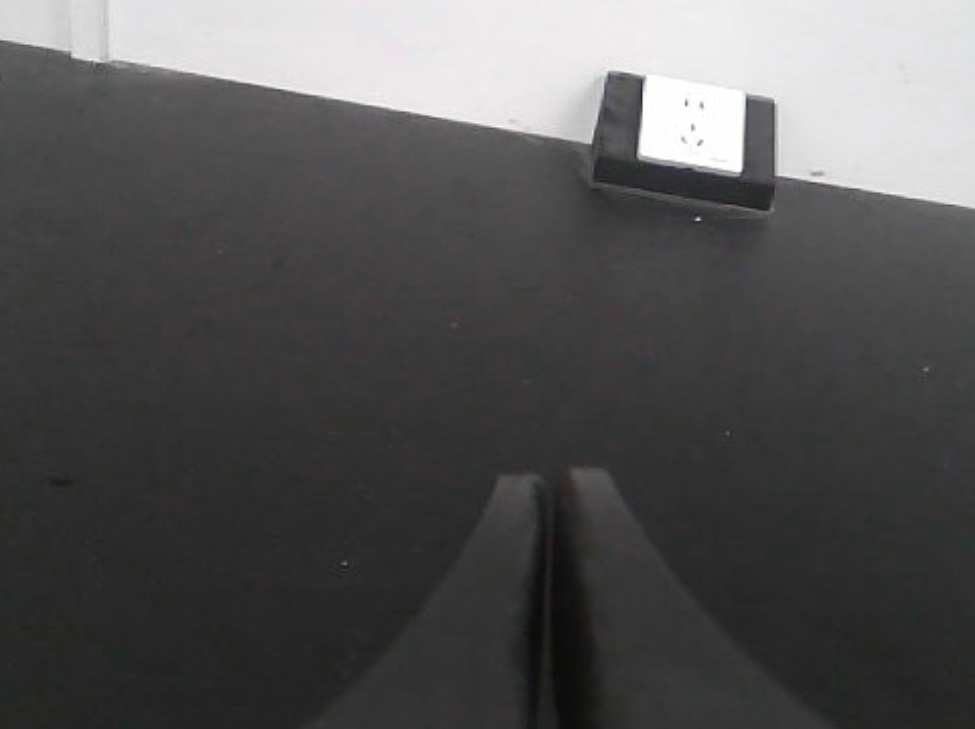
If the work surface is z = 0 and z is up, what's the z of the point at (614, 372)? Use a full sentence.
Measured up from the work surface, the point at (614, 372) is at 0.0 cm.
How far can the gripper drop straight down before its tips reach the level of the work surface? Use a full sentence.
The tool tip's height over the work surface is 21.6 cm.
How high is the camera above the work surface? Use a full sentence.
The camera is 29.9 cm above the work surface.
